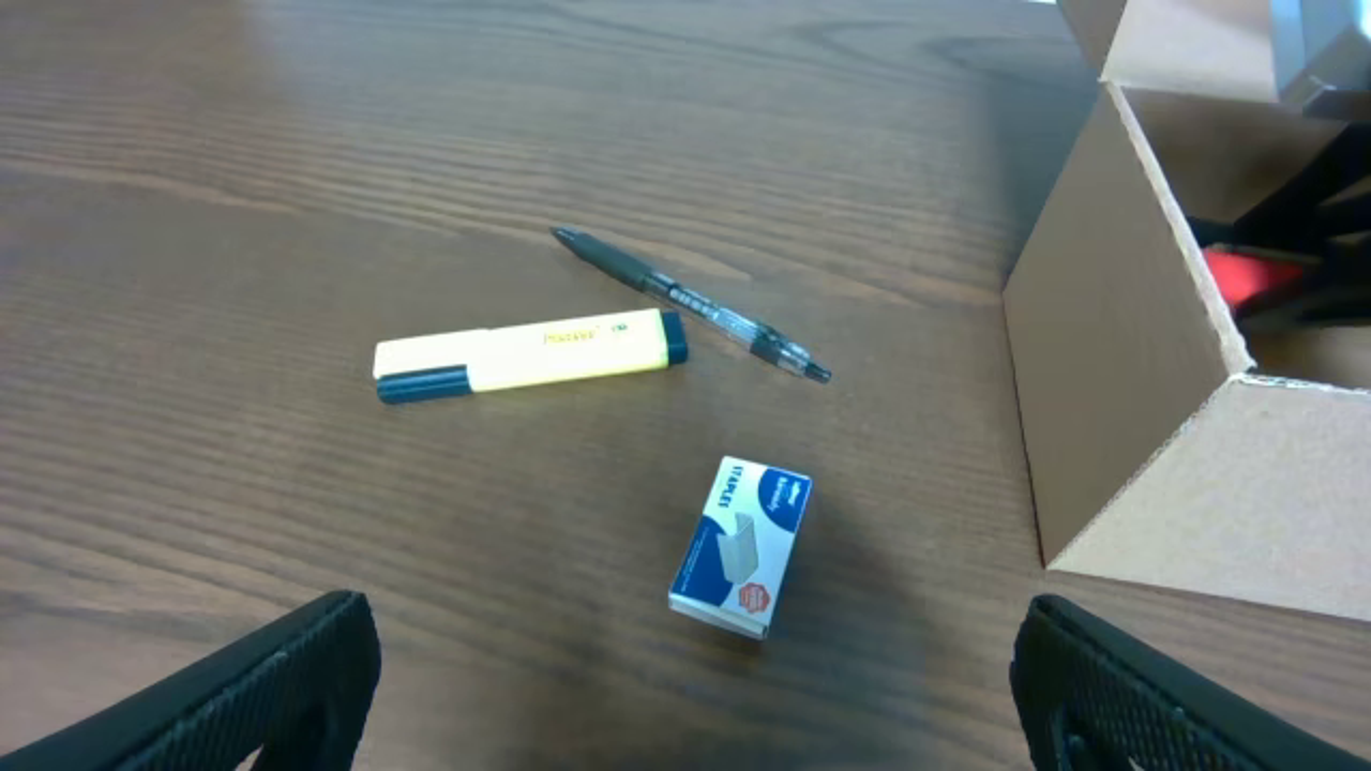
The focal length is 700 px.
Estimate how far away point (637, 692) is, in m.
0.201
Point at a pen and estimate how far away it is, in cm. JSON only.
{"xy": [759, 339], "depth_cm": 28.0}
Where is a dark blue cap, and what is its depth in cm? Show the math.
Location: (431, 384)
Opposite edges: (377, 392), (468, 379)
Apparent size = sqrt((468 - 377)^2 + (392 - 379)^2) = 92 px
Real size ≈ 3.3 cm
Distance from the camera = focal length * real size / apparent size = 700 * 3.3 / 92 = 25.1 cm
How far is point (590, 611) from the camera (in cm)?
21.6
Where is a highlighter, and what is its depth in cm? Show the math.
Location: (615, 343)
Opposite edges: (373, 374), (684, 335)
Apparent size = sqrt((684 - 373)^2 + (374 - 335)^2) = 313 px
Real size ≈ 11.6 cm
Distance from the camera = focal length * real size / apparent size = 700 * 11.6 / 313 = 25.9 cm
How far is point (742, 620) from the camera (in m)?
0.200
